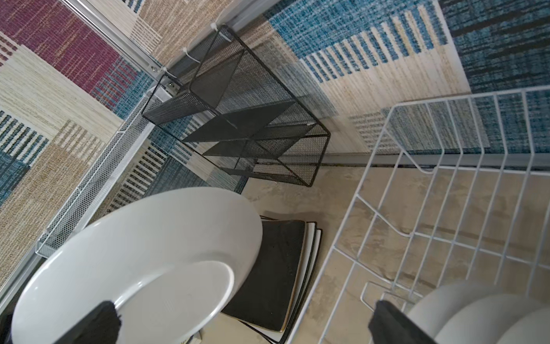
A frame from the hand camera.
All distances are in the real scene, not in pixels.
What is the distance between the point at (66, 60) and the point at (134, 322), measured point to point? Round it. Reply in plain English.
About 67 cm apart.
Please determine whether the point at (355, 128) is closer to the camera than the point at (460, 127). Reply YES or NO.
NO.
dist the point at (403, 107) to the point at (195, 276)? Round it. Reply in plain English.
Estimated: 42 cm.
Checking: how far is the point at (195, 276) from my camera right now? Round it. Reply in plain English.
I'd say 20 cm.
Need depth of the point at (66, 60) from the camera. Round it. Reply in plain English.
59 cm, roughly.
